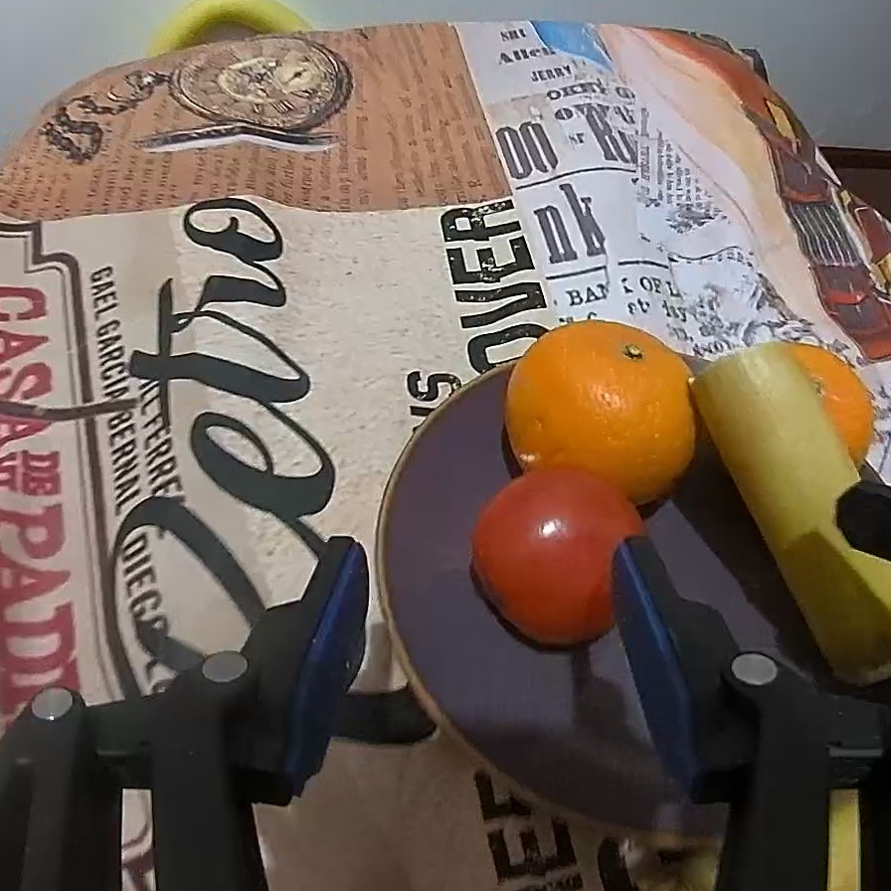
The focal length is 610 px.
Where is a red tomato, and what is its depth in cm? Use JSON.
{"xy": [554, 556], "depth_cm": 15.0}
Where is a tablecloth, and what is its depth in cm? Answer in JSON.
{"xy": [194, 372], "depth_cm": 22.8}
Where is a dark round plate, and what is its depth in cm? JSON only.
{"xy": [433, 551], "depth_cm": 17.9}
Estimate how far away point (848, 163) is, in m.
1.69
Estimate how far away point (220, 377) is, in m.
0.23
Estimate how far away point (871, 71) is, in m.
1.43
